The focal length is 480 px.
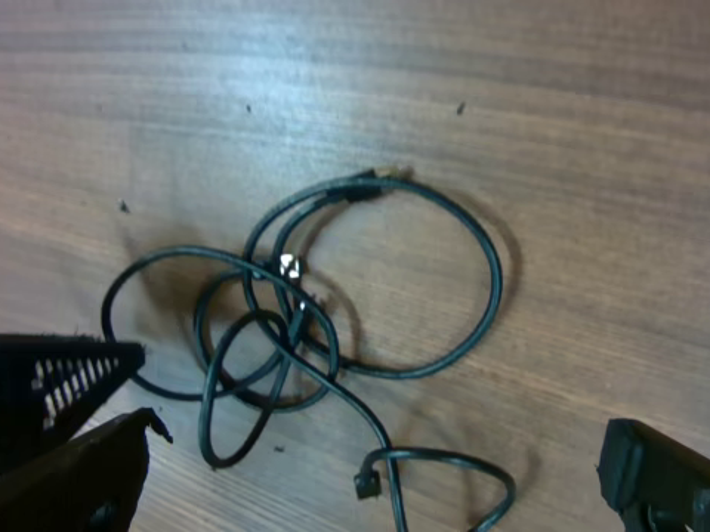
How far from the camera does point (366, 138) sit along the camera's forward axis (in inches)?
10.24

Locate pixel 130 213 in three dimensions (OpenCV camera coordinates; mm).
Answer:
(-154, -36, 340)

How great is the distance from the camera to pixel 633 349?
0.727 feet

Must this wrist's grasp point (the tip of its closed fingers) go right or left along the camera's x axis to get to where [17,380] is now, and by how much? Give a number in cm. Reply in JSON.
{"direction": "left", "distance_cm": 16.8}

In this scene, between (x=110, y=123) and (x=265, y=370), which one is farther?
(x=110, y=123)

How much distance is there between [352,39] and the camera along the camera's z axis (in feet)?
0.833

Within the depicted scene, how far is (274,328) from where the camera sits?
304mm

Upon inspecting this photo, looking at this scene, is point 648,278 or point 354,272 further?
point 354,272

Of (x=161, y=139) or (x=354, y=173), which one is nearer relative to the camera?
(x=354, y=173)

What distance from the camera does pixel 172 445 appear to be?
1.189ft

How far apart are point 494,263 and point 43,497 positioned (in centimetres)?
20.6

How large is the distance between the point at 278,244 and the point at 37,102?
0.225 m

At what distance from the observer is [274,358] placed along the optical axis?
0.307m

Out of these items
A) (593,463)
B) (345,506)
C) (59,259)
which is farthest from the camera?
(59,259)

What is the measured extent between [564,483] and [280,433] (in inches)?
6.89

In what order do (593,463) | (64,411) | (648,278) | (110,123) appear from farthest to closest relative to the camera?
1. (110,123)
2. (64,411)
3. (593,463)
4. (648,278)

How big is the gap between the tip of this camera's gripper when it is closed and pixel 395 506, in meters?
0.218

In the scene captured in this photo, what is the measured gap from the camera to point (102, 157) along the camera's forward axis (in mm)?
342

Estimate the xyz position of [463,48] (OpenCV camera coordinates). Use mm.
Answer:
(54, -107, 231)

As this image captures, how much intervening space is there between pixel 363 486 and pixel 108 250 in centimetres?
24.2

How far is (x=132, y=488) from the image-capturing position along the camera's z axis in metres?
0.092

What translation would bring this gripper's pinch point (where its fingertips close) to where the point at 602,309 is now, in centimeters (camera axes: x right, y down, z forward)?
(11.5, -1.4, 13.0)

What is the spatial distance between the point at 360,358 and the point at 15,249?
30.6 centimetres

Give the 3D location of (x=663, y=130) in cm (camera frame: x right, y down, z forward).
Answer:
(13.6, -6.0, 20.2)

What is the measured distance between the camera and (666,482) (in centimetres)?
7.4

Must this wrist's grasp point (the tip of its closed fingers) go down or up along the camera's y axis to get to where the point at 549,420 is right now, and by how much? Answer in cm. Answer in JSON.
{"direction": "down", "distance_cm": 4.6}

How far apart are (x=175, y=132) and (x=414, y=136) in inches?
6.31
